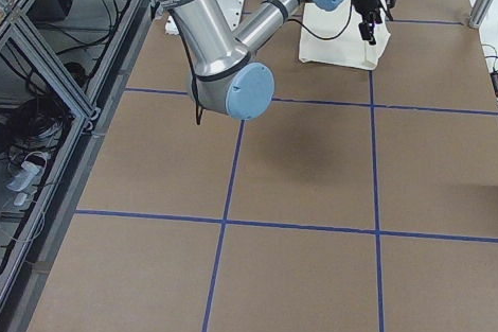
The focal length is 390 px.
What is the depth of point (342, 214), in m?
1.033
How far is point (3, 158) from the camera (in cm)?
192.2
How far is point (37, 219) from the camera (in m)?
1.769
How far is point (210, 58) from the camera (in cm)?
73.3
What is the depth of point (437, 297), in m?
0.921
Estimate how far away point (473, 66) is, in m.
1.338
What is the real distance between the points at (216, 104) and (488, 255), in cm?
76.4
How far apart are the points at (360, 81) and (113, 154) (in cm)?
79.2
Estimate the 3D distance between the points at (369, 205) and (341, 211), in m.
0.077
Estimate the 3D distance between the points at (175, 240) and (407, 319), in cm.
59.0
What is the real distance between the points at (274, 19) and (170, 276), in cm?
68.0
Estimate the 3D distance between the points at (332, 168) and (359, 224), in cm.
17.4
